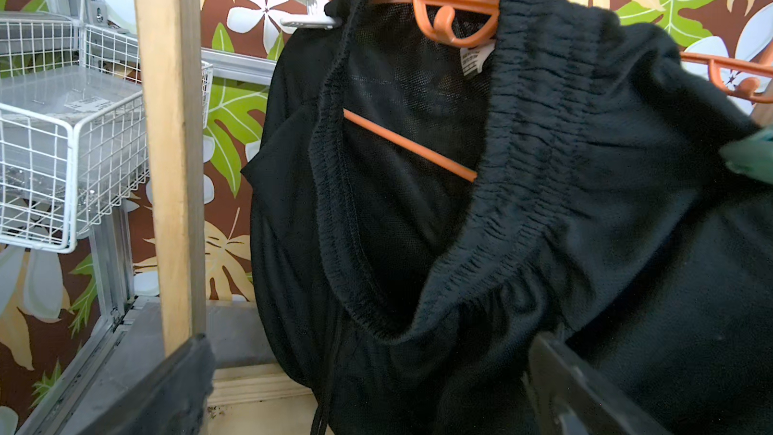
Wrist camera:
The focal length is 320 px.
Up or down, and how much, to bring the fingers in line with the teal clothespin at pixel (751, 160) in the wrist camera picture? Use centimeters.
up 3.9
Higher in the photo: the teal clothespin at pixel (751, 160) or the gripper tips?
the teal clothespin at pixel (751, 160)
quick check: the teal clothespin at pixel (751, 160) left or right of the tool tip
right
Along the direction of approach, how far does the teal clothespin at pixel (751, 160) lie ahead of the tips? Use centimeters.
4.2
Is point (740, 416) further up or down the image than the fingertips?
down
